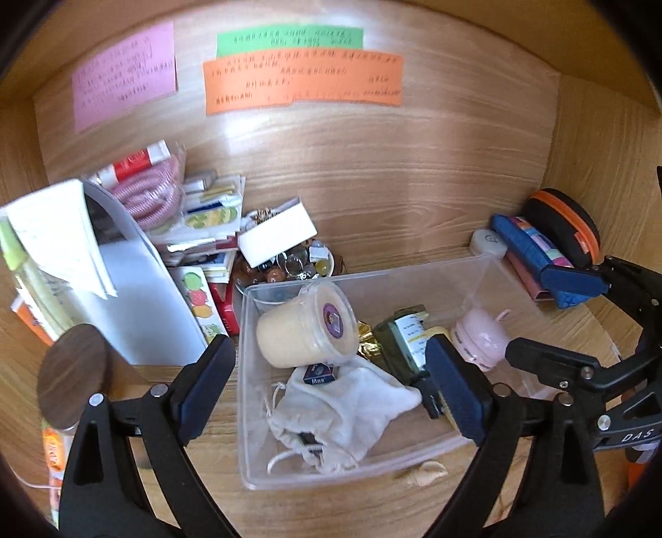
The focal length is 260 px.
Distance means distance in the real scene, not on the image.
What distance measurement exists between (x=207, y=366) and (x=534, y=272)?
0.390 m

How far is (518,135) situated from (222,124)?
0.407 m

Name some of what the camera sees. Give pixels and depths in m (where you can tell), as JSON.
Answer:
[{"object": "clear plastic bin", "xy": [418, 275]}, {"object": "pink round case", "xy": [482, 337], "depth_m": 0.184}, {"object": "pink coiled cable", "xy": [153, 195]}, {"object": "purple sticker", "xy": [334, 321], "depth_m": 0.189}, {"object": "dark green bottle", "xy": [404, 339], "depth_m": 0.179}, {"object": "white drawstring pouch", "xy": [344, 410], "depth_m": 0.141}]

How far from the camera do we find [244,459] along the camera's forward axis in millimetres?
103

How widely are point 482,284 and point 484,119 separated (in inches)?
8.71

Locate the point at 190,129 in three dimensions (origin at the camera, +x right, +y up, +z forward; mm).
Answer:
(-143, 143, 203)

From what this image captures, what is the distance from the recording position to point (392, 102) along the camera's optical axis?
0.229m

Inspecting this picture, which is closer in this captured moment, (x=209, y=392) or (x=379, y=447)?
(x=209, y=392)

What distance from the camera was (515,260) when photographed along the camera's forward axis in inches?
12.81

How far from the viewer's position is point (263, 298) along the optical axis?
0.219m

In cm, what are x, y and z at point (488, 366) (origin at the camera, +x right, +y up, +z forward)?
(14.1, -8.7, 18.4)

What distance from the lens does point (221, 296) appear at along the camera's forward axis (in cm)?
21.2

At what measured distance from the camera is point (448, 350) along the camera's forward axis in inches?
3.53

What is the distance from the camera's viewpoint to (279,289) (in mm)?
217

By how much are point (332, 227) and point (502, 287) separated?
0.692ft

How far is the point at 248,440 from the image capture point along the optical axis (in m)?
0.114

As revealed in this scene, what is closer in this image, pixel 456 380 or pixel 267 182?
pixel 456 380

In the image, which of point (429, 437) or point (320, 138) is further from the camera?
point (320, 138)
